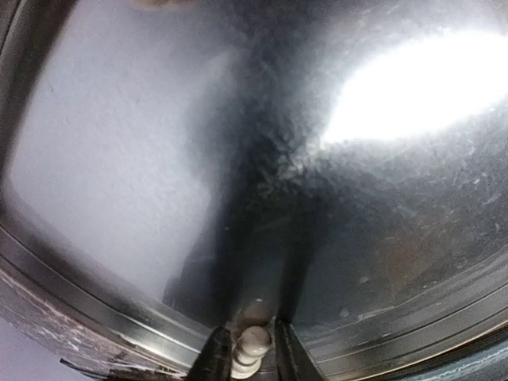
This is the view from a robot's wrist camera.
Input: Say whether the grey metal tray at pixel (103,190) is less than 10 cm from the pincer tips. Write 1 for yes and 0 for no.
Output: 1
